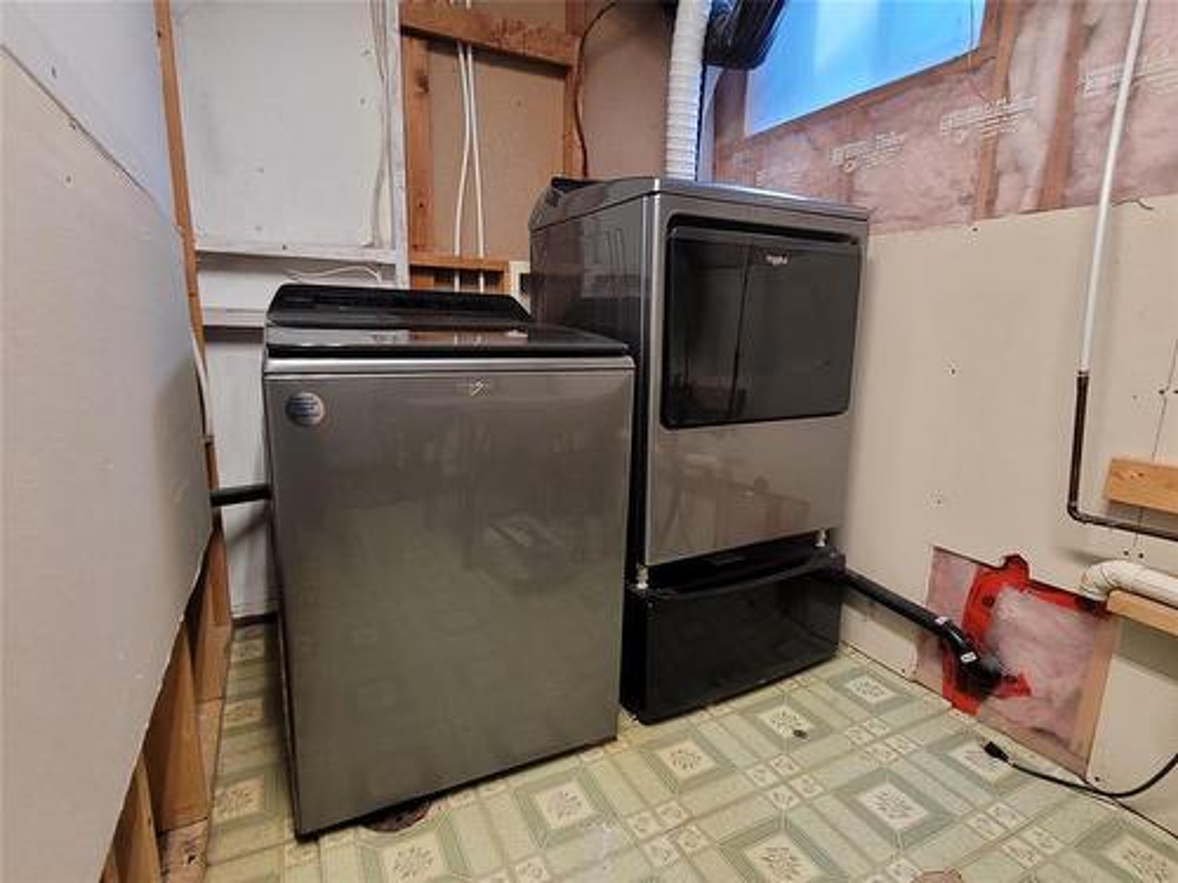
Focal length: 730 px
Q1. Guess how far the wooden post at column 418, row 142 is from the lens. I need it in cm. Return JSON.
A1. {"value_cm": 197.3}

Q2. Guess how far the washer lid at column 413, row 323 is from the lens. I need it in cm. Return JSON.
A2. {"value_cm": 153.1}

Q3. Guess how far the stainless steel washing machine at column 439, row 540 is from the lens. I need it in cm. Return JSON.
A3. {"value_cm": 130.9}

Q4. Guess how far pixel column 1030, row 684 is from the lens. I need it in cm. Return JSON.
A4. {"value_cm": 160.9}

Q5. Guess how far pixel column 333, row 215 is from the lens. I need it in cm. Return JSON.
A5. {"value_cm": 195.8}

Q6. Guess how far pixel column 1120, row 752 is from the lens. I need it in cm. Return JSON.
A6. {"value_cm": 144.8}

